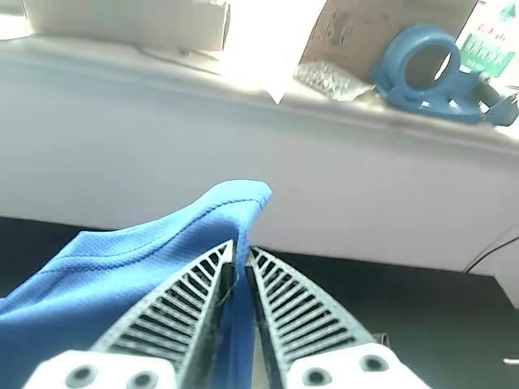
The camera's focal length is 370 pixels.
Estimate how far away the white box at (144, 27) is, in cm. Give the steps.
Actual size ≈ 19.2 cm
Opposite edges: (32, 27), (227, 27)
Size in pixels = 227 − 32 = 195 px
Distance = focal length × actual size ÷ size in pixels = 370 × 19.2 ÷ 195 = 36.4 cm
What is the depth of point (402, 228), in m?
0.560
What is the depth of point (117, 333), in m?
0.087
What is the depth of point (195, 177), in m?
0.477
